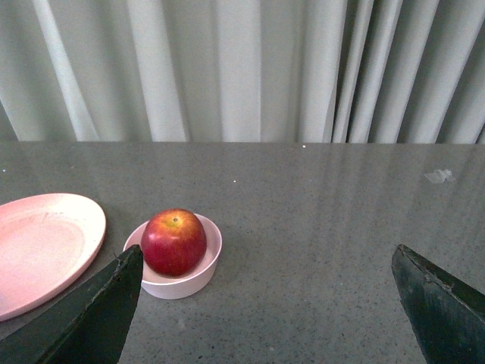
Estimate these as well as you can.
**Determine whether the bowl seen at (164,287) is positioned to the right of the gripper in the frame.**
nope

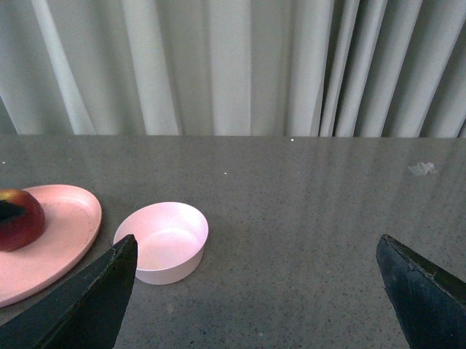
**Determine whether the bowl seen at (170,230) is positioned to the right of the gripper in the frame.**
nope

